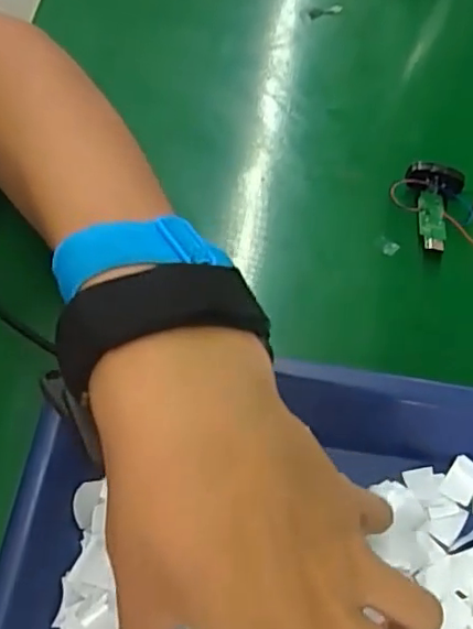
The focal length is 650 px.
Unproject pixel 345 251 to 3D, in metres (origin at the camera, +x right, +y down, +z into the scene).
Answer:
(0.062, -0.034, 0.361)

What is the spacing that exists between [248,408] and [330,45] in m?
0.317

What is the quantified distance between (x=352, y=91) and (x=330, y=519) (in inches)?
11.82

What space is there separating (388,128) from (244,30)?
109 mm

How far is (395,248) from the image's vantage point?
358mm

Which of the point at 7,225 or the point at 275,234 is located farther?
the point at 275,234

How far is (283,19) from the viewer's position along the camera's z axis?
1.398 feet

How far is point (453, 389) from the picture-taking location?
0.288 metres

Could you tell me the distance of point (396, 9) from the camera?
17.49 inches

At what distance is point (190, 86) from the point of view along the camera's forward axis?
404mm

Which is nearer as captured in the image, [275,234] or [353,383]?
[353,383]

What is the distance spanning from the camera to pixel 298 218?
1.220 feet

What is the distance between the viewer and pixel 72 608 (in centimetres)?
26.8

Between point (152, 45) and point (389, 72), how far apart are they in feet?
0.488

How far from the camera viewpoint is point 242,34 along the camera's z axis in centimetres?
42.0

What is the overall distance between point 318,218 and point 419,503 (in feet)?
0.549

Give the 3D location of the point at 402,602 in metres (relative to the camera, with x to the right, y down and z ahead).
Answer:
(0.059, 0.101, 0.217)

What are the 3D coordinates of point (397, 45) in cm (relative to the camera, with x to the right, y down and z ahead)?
(10.8, -17.6, 43.2)

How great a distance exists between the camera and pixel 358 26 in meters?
0.435
